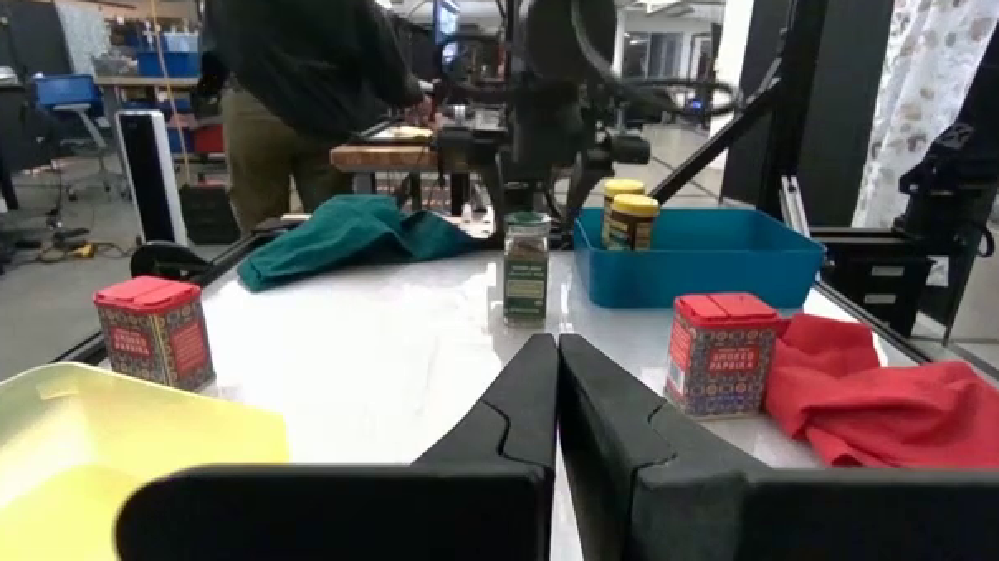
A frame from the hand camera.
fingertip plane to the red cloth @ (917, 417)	20.9 centimetres
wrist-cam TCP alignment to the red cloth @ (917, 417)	26.6 centimetres to the right; 16.4 centimetres down
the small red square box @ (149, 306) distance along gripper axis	25.2 centimetres
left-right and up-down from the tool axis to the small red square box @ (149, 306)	27.1 centimetres to the left; 10.1 centimetres down
